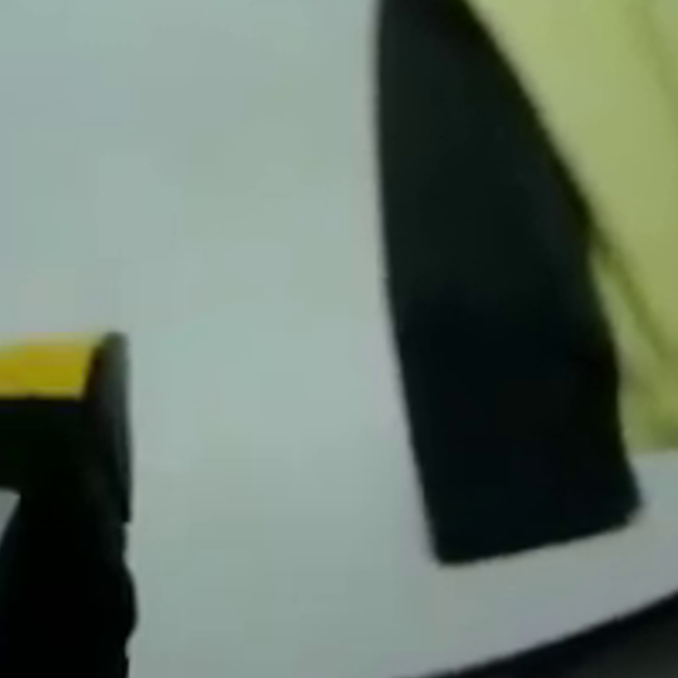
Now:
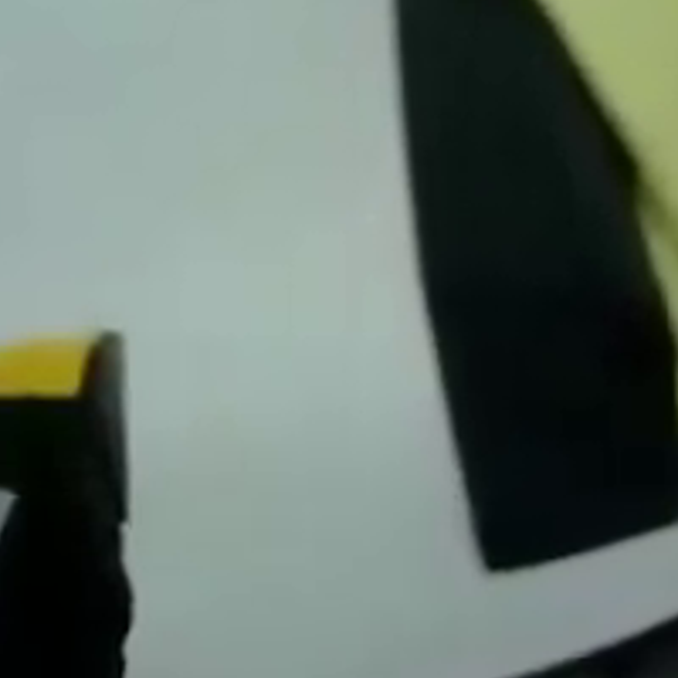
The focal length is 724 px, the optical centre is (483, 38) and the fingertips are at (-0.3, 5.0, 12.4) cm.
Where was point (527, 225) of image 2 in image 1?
[489, 258]
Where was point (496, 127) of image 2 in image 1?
[464, 171]
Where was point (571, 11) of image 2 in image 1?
[537, 78]
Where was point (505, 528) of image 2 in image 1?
[457, 526]
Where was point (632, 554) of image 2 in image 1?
[576, 554]
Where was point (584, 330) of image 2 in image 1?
[540, 355]
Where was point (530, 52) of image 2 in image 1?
[499, 110]
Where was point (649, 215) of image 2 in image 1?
[599, 258]
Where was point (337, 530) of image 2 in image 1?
[298, 519]
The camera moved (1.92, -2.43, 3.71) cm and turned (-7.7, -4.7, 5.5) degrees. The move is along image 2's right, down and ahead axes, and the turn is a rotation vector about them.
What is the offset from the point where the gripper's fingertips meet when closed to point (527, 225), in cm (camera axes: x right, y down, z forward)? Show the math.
Match in image 1: (489, 258)
Lens distortion: small
With the camera's turn undone = (489, 258) rotated by (7.7, 4.7, -5.5) degrees = (563, 152)
Shift in y = 152 - 225 = -73 px
Pixels from centre = 152 - 38 = 114 px
Depth = (focal length * move down - pixels from centre * move ahead) / shift = (724 * (-2.43) - 114 * 3.71) / (-73) = (-1759.32 - 422.94) / (-73) = -2182.26 / (-73) = 29.9 cm
Right of the camera: about 1.8 cm
Down from the camera: about 7.9 cm
From the fingertips = (right, down, depth) - fingertips = (1.8, 7.9, 29.9) - (-0.3, 5.0, 12.4) = (2.1, 2.9, 17.5) cm
Between the fingers? no
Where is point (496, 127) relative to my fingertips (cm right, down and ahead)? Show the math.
Match in image 1: (464, 171)
Lens distortion: small
With the camera's turn undone = (464, 171) rotated by (7.7, 4.7, -5.5) degrees = (531, 71)
Shift in y = 71 - 127 = -56 px
Pixels from centre = 71 - 38 = 33 px
Depth = (focal length * move down - pixels from centre * move ahead) / shift = (724 * (-2.43) - 33 * 3.71) / (-56) = (-1759.32 - 122.43) / (-56) = -1881.75 / (-56) = 33.6 cm
Right of the camera = (x - centre x) * depth / focal length = (496 - 483) * 33.6 / 724 = 0.6 cm
Down from the camera = (y - centre y) * depth / focal length = (127 - 38) * 33.6 / 724 = 4.1 cm
From the fingertips = (right, down, depth) - fingertips = (0.6, 4.1, 33.6) - (-0.3, 5.0, 12.4) = (0.9, -0.9, 21.2) cm
Between the fingers? no
